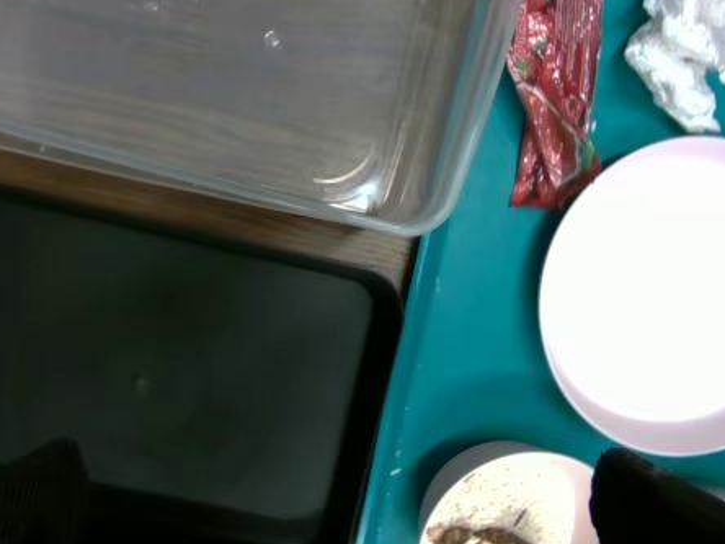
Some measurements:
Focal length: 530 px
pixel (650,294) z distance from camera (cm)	32.9
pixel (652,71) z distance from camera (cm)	29.9
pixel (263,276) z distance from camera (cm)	30.7
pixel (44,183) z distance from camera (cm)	28.9
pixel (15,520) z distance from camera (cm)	7.2
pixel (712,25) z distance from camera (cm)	29.1
